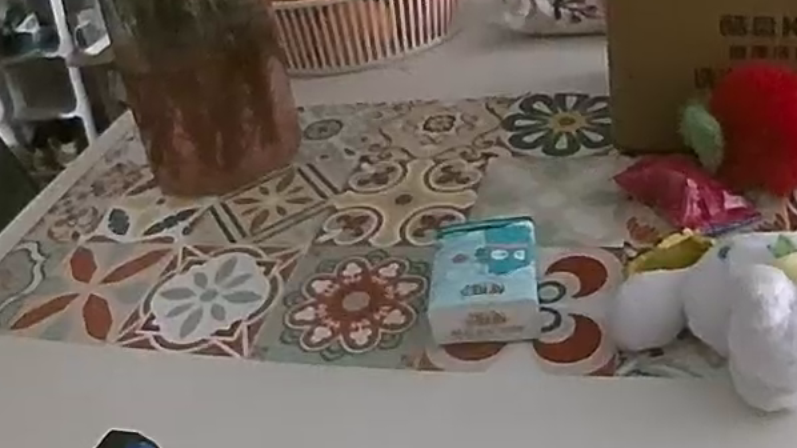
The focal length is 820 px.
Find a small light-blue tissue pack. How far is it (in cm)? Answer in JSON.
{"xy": [485, 282], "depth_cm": 39.2}
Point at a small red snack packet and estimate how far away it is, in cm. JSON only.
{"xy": [685, 192], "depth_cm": 44.5}
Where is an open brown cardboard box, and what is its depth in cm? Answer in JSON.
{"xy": [792, 15], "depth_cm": 45.3}
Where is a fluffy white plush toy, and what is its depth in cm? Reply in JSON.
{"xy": [765, 315], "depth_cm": 30.0}
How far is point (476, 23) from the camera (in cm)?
77.3
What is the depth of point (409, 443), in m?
0.347
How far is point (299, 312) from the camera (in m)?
0.431
